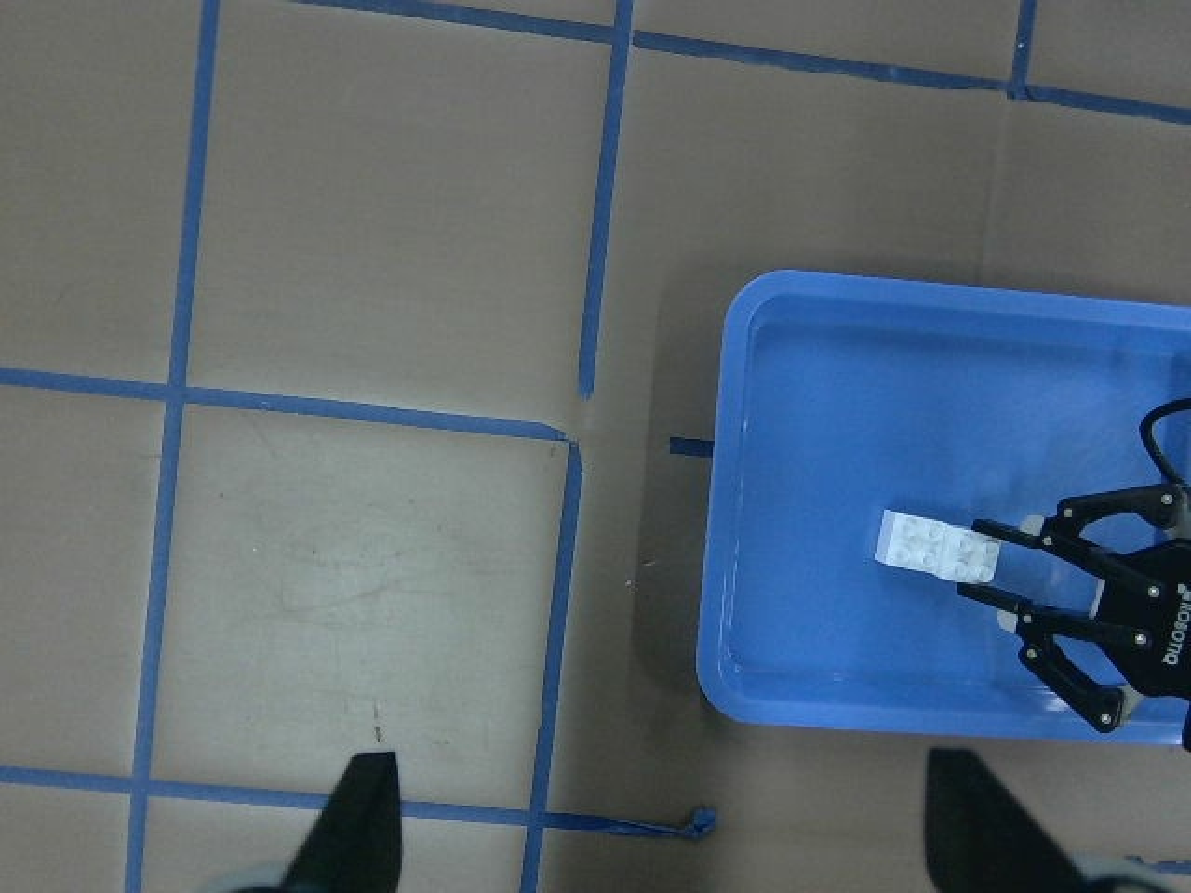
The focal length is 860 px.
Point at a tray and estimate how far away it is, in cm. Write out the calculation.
Pixel: (957, 404)
Endpoints: (938, 732), (966, 286)
Size in the image = sqrt((966 - 938)**2 + (732 - 286)**2) = 447 px
Real size ~ 26.5 cm
Depth = focal length * real size / size in the image = 860 * 26.5 / 447 = 51.0 cm
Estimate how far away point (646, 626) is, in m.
0.54
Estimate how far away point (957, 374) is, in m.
0.54
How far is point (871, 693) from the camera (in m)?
0.53
